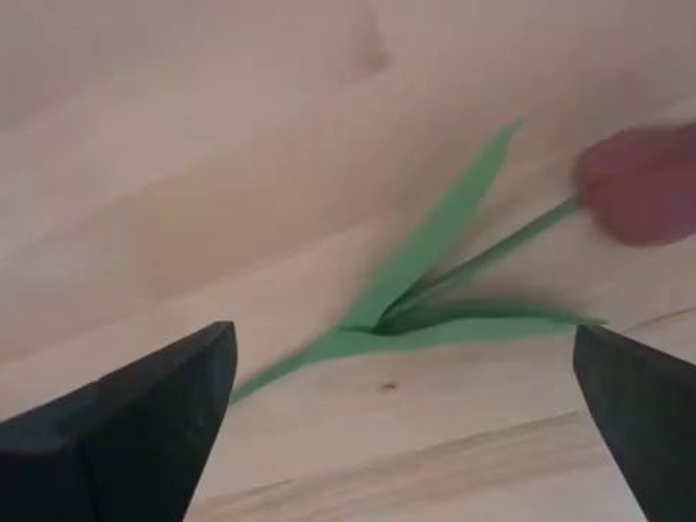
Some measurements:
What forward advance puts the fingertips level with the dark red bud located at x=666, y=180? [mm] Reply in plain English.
The along-axis distance from the fingertips to the dark red bud located at x=666, y=180 works out to 39 millimeters.
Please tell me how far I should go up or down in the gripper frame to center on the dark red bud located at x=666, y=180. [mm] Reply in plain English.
The gripper's vertical error to the dark red bud located at x=666, y=180, expressed in its own frame, is 30 millimeters up.
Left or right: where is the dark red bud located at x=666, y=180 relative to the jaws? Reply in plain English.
For alignment with the dark red bud located at x=666, y=180, the direction of travel is right.
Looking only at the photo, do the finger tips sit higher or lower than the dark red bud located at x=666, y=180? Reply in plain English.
The finger tips are lower in the photo.
